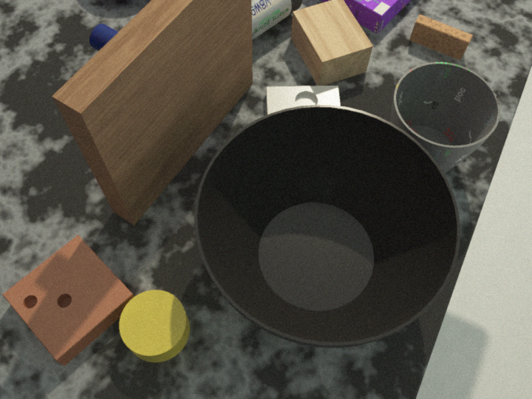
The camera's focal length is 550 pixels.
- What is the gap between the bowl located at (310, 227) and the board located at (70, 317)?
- 70mm
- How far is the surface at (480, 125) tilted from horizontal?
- 80 deg
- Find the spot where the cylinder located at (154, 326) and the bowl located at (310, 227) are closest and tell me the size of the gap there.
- 38mm
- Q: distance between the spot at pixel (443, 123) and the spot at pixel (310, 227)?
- 156mm
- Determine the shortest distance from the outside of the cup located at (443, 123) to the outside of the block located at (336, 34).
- 65mm
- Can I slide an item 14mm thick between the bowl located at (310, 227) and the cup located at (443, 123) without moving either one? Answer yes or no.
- No
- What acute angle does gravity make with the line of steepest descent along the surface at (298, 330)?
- 33 deg
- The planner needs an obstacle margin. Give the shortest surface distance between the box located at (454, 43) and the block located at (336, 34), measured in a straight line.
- 58mm
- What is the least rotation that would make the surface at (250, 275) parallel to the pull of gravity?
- 42 deg
